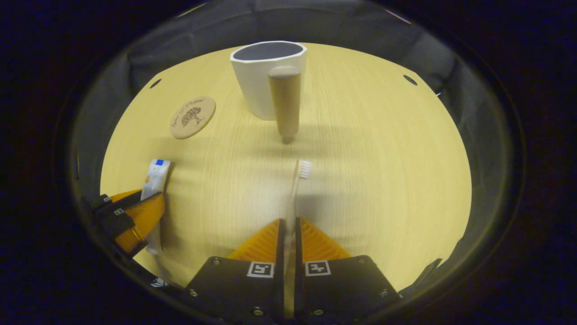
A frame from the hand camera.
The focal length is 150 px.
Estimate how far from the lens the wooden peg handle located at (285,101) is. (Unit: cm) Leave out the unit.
10.5
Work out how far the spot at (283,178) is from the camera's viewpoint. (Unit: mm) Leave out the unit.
162
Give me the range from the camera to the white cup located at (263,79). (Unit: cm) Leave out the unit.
11.2
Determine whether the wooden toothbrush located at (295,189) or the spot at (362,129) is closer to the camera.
wooden toothbrush located at (295,189)
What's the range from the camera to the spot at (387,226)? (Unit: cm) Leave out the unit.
14.1
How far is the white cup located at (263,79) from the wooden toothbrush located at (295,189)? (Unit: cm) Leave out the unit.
13.3
